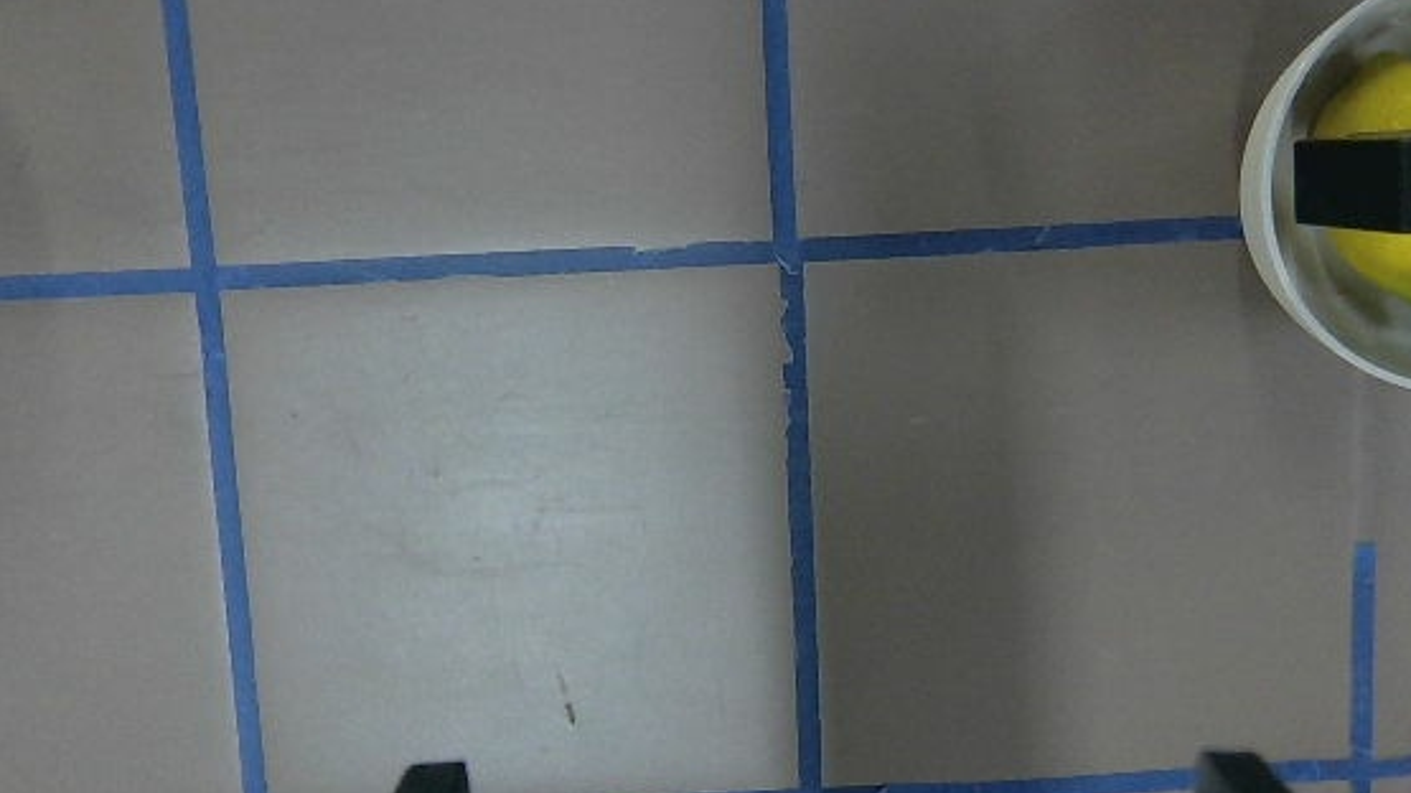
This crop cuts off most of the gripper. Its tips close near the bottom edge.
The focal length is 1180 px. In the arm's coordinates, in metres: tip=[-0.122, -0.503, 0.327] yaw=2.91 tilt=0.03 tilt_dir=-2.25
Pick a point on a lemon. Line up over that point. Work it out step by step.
Lemon: at (1397, 92)
Where the gripper would land: (758, 429)
Gap right in the picture: about 0.235 m
Gap up in the picture: about 0.125 m
Picture right, in the arm's axes = (cos(yaw), sin(yaw)) = (cos(2.91), sin(2.91)) = (-0.973, 0.230)
Picture up, in the arm's axes = (-sin(yaw), cos(yaw)) = (-0.230, -0.973)
Move = gap right * picture right + gap up * picture up = 0.235 * (-0.973, 0.230) + 0.125 * (-0.230, -0.973) = (-0.257, -0.068) m
Target = tip + move = (-0.122, -0.503) + (-0.257, -0.068) = (-0.379, -0.571) m
Length of the move = sqrt((-0.257)^2 + (-0.068)^2) = 0.266 m
Lined up to begin with (within 0.02 m)? 0.266 >= 0.02, so no
